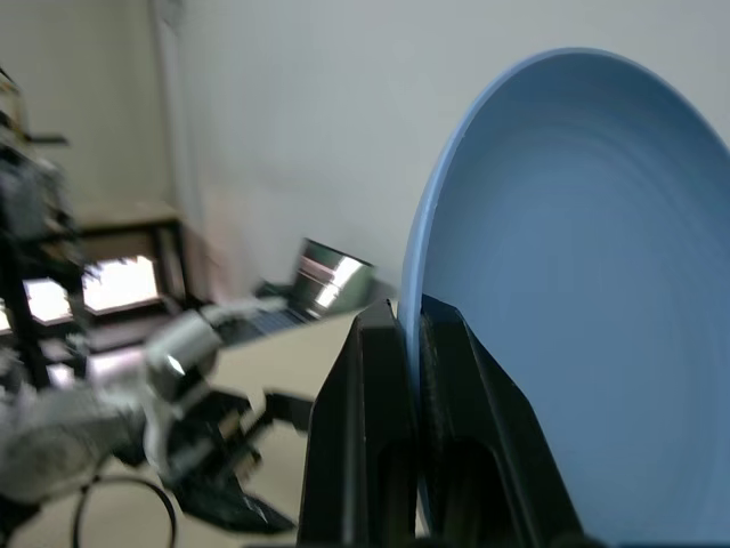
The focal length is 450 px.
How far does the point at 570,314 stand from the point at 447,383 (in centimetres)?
9.2

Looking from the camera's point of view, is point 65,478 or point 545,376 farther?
point 65,478

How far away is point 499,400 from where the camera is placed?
0.068m

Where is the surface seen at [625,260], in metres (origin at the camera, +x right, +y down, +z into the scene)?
(0.095, -0.005, 0.160)

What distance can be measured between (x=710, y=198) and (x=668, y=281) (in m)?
0.035

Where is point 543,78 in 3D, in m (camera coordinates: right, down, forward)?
(0.052, -0.056, 0.126)

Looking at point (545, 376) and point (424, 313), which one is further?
point (545, 376)

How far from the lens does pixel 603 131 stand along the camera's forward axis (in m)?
0.152

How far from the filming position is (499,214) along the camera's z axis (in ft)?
0.431

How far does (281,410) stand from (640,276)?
24.8cm

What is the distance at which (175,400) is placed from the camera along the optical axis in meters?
0.289

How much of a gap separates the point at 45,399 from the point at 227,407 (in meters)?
0.145

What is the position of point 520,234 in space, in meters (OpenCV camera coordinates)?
(0.049, -0.012, 0.135)

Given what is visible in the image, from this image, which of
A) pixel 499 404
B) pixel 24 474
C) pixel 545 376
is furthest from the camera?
pixel 24 474

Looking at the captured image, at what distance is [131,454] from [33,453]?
0.207 ft

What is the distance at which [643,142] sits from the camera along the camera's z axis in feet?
0.523

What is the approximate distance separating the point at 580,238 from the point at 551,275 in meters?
0.021

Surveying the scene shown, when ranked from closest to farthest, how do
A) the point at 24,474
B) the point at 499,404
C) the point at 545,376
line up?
1. the point at 499,404
2. the point at 545,376
3. the point at 24,474

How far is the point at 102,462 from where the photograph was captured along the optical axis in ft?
1.073

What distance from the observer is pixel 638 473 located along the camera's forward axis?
0.477 feet

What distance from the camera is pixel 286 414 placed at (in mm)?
326

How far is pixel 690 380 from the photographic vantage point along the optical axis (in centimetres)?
16.4

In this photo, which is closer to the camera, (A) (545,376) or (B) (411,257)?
(B) (411,257)
